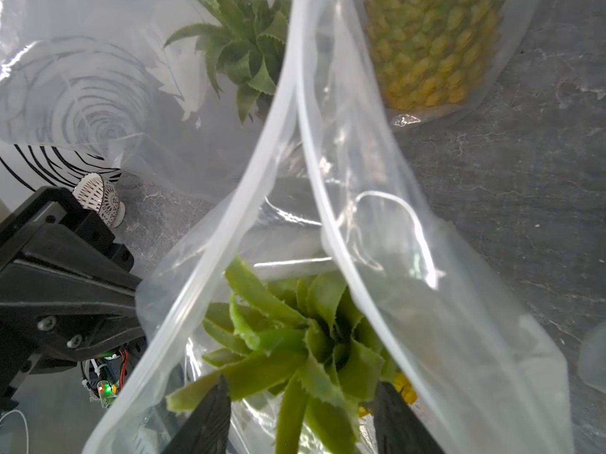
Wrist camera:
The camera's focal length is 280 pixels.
The spot at (74, 169) lies at roughly 0.582 m from the camera.
Of the spot at (598, 120) and the spot at (190, 453), the one farther from the camera is the spot at (598, 120).
In this photo, of the spot at (178, 31) and the spot at (555, 259), the more distant one is the spot at (555, 259).
Of the spot at (596, 110) and the spot at (114, 321), the camera is farther from the spot at (596, 110).
The straight-line distance between the spot at (555, 259) and the spot at (74, 169) is 0.774 m.
From the spot at (114, 321) to the spot at (190, 453) it is 0.121 m.
The real-world distance between the spot at (598, 120) and the spot at (596, 110) is approximately 0.009 m.
